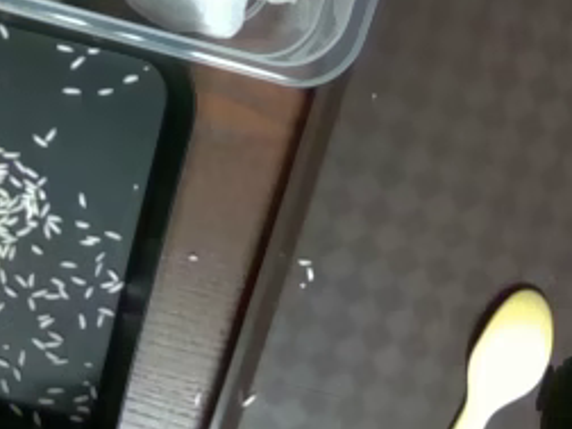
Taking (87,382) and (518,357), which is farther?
(518,357)

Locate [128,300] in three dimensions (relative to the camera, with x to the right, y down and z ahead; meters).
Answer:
(-0.068, 0.037, 0.316)

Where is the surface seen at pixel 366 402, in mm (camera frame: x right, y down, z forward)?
(34, 82, 342)

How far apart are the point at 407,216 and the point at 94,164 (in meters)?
0.14

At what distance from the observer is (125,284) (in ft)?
1.03

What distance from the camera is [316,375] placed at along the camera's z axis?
335 mm

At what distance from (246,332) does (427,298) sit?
3.18 inches

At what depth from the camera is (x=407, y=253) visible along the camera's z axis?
33.1cm

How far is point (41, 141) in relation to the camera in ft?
0.97

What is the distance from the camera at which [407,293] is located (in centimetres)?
33.5

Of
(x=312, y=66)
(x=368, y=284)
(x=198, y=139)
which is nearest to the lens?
(x=312, y=66)

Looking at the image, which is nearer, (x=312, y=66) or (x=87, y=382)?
(x=312, y=66)

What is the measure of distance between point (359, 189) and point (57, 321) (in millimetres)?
140

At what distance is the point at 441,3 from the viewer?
0.31 m

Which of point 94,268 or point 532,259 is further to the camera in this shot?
point 532,259

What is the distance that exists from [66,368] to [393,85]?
0.606 feet

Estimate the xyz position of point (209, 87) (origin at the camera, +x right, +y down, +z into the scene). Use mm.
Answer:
(-32, -53, 304)

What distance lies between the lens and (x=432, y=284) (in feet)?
1.10

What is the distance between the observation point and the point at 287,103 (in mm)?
311

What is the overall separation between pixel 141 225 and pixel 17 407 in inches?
3.77

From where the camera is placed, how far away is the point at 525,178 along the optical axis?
33.3 cm

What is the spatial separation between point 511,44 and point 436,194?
0.233 ft

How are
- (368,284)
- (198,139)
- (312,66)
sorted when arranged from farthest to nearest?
1. (368,284)
2. (198,139)
3. (312,66)
